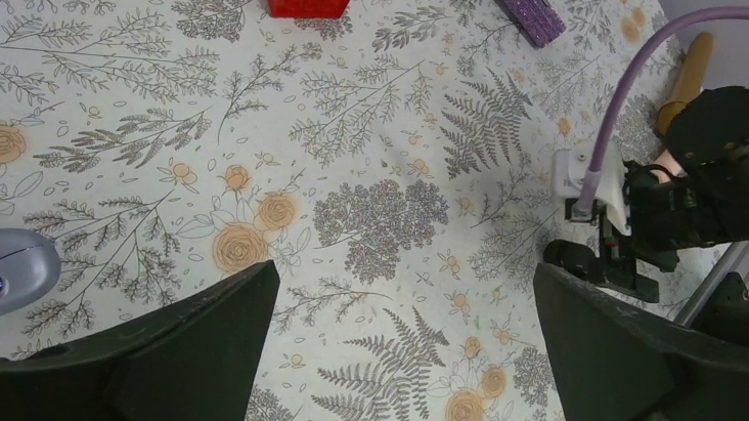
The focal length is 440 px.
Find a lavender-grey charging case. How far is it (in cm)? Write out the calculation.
Pixel: (2, 270)
Opposite edges: (17, 228), (17, 309)
Apparent size = 309 - 228 = 81 px
Physical size: about 4.7 cm
Depth = focal length * physical size / apparent size = 440 * 4.7 / 81 = 25.5 cm
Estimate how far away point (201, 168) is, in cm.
32.8
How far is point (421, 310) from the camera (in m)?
0.389
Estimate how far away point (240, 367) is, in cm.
11.9
